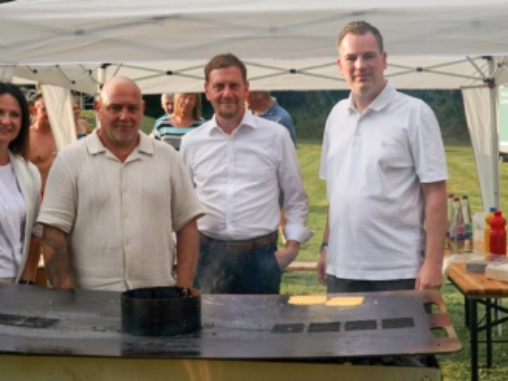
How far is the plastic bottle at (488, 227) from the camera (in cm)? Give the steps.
Edge pixels: (492, 206), (484, 253)
True span ≈ 27.1 cm
Apparent span = √((492 - 484)² + (253 - 206)²) = 48 px
Focal length ≈ 1050 px
Distance = focal length · true span / apparent span = 1050 · 27.1 / 48 = 592.8 cm
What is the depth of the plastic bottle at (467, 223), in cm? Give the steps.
Edge pixels: (465, 195), (469, 252)
True span ≈ 34.3 cm
Apparent span = √((469 - 465)² + (252 - 195)²) = 57 px
Distance = focal length · true span / apparent span = 1050 · 34.3 / 57 = 631.8 cm
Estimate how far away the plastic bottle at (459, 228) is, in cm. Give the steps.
Edge pixels: (458, 197), (458, 253)
True span ≈ 33.2 cm
Apparent span = 253 - 197 = 56 px
Distance = focal length · true span / apparent span = 1050 · 33.2 / 56 = 622.5 cm
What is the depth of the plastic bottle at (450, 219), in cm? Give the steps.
Edge pixels: (451, 193), (449, 250)
True span ≈ 34.0 cm
Apparent span = √((451 - 449)² + (250 - 193)²) = 57 px
Distance = focal length · true span / apparent span = 1050 · 34.0 / 57 = 626.3 cm
